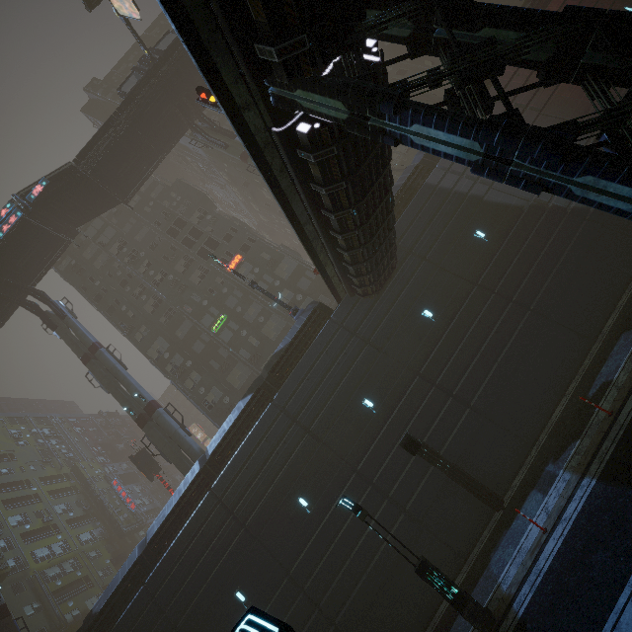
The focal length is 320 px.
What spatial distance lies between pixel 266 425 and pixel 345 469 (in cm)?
501

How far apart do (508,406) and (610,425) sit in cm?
534

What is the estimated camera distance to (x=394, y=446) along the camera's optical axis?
1631cm

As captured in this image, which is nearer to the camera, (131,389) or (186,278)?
(131,389)

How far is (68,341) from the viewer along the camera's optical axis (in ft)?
98.7

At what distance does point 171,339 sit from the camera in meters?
34.6

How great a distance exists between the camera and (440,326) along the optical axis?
17516mm

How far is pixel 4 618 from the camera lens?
23.6m

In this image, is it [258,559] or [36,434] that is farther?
[36,434]

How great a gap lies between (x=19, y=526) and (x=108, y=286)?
1350 inches

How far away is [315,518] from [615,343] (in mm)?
15970

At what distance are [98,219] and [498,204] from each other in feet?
156

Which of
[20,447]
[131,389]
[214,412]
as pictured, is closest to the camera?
[131,389]

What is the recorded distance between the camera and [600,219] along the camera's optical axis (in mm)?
16797

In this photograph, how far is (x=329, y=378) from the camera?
18.0 metres

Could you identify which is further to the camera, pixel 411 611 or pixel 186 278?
pixel 186 278

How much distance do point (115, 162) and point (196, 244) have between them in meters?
10.6

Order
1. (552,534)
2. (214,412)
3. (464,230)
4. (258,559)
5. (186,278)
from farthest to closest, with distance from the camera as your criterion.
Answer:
1. (186,278)
2. (214,412)
3. (464,230)
4. (258,559)
5. (552,534)

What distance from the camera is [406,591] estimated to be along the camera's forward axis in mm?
14406

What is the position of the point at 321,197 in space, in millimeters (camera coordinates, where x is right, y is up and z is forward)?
(186, 4069, 10805)

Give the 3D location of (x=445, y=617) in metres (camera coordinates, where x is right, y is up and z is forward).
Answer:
(5.25, -12.19, 12.77)

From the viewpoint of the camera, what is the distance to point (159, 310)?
3725 centimetres

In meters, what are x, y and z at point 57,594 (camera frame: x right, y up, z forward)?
(-31.39, -33.91, 38.41)
